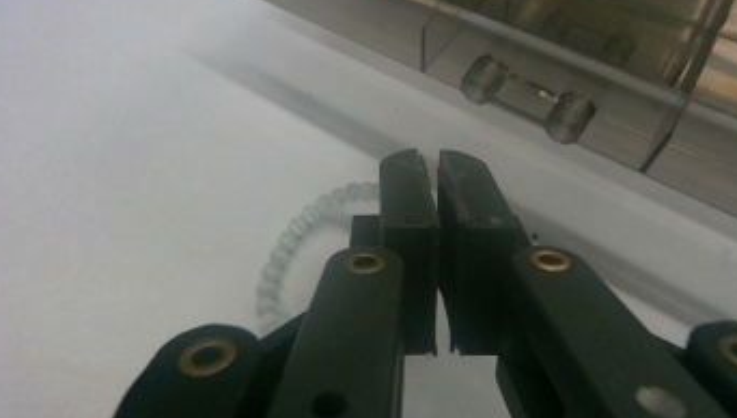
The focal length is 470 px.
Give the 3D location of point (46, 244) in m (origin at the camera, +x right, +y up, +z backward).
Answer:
(-0.107, -0.012, -0.161)

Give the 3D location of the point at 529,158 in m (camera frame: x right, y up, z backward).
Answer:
(0.059, 0.019, -0.169)

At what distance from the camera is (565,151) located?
0.557 ft

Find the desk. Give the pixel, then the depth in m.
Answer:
[78, 151], 0.181 m

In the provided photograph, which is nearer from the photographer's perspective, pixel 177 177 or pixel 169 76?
pixel 177 177

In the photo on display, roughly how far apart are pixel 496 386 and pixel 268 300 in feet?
0.235

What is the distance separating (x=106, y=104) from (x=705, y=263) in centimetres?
22.8

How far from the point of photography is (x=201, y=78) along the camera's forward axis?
0.652 feet

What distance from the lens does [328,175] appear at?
0.169 meters

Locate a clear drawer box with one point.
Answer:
[630,33]

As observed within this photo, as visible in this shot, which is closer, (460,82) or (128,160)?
(460,82)

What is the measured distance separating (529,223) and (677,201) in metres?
0.055

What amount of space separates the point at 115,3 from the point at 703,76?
26.7 centimetres

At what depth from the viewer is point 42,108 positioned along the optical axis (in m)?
0.194

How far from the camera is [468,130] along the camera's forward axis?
0.177m

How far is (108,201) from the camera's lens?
6.66 inches

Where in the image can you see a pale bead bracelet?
[296,235]

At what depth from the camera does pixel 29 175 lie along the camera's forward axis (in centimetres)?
17.7

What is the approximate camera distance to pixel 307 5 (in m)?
0.157

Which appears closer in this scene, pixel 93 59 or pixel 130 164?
pixel 130 164
